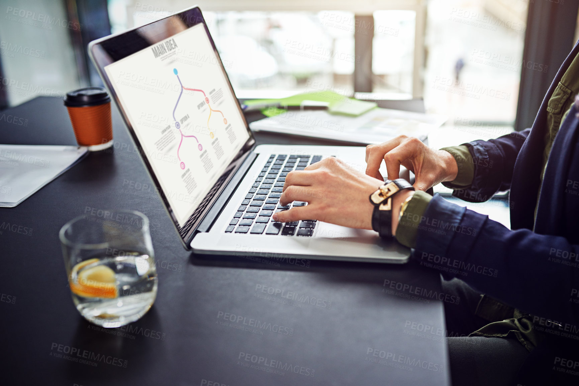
the navy blazer sleeve near (492, 166)/the laptop keyboard farther from lens:
navy blazer sleeve
the glass of water near (110, 265)/the white paper near (352, 125) farther from lens:
white paper
the glass of water near (110, 265) span across (cm):
8.3
